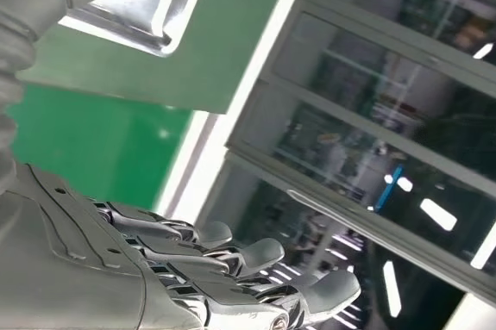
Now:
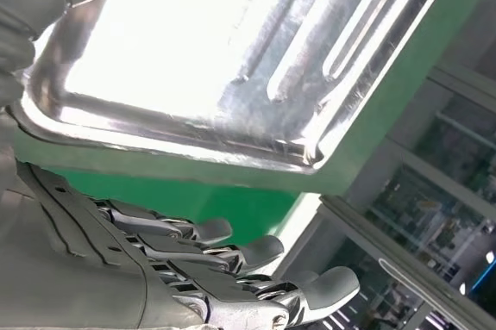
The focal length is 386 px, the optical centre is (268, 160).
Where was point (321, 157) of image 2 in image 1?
[168, 40]
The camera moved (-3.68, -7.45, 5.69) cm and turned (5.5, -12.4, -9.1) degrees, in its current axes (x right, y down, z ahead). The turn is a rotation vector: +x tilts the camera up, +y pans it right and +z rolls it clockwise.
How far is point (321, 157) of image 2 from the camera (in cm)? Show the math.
In image 1: (168, 40)
Lens distortion: small
Corrected for the turn = (168, 40) rotated by (-5.5, 12.4, 9.1) degrees = (271, 75)
Parallax in y = 75 - 157 = -82 px
Pixels from centre = 75 - 160 = -85 px
Depth = (focal length * move down - pixels from centre * move ahead) / parallax = (386 * (-7.45) - (-85) * 5.69) / (-82) = (-2875.7 - (-483.65)) / (-82) = -2392.05 / (-82) = 29.2 cm
